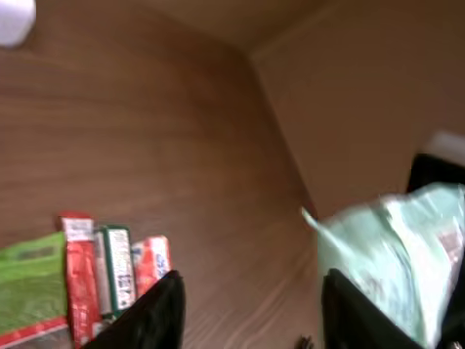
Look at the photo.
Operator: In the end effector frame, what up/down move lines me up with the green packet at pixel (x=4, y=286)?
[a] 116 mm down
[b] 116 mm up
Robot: [a] 116 mm down
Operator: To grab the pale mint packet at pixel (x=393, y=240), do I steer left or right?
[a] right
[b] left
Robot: [a] right
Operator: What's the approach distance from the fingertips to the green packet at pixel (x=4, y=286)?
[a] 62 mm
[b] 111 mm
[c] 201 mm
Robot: [b] 111 mm
